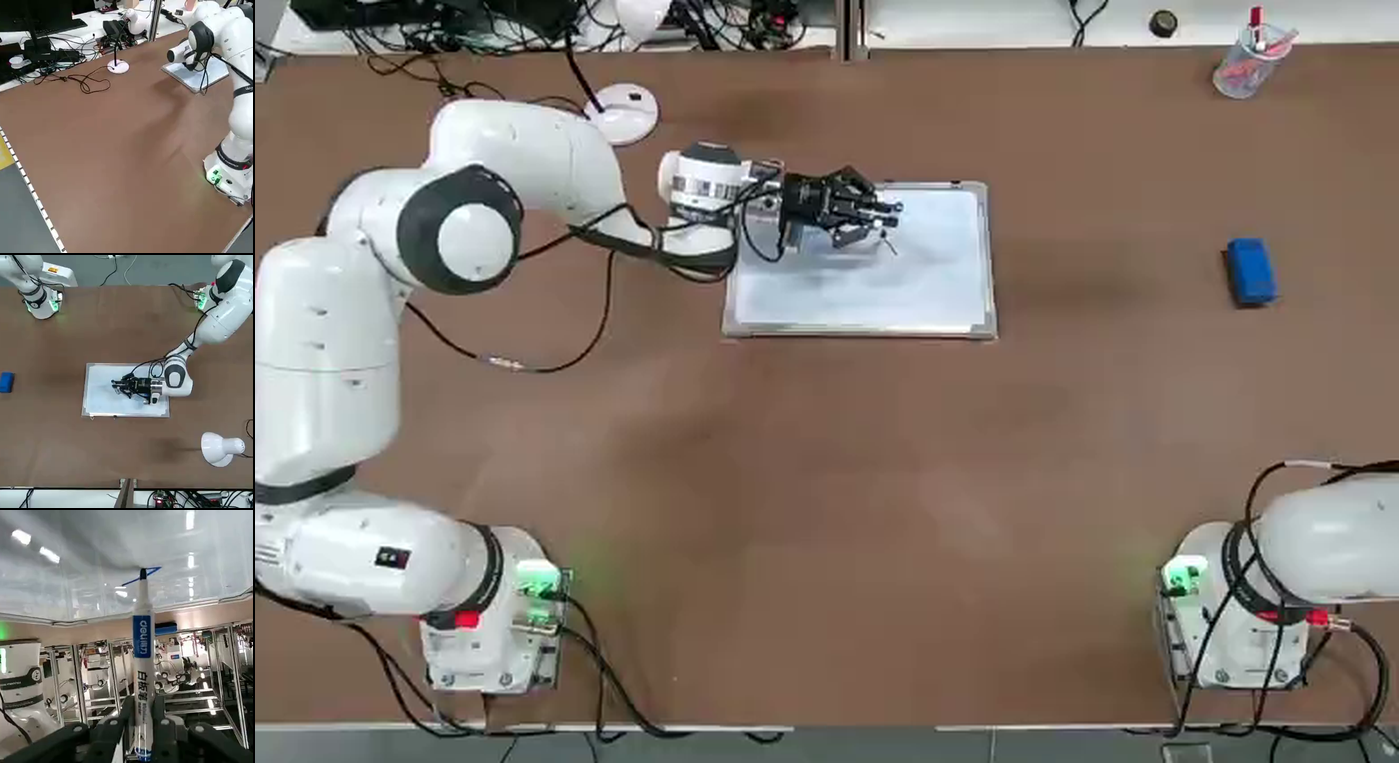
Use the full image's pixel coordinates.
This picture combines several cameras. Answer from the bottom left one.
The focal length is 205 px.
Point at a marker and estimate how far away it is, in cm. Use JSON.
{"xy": [143, 662], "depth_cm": 13.2}
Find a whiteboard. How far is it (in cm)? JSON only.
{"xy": [81, 551], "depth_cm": 10.7}
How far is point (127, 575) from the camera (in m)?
0.153
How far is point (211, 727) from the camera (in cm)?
10.4
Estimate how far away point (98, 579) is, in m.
0.155
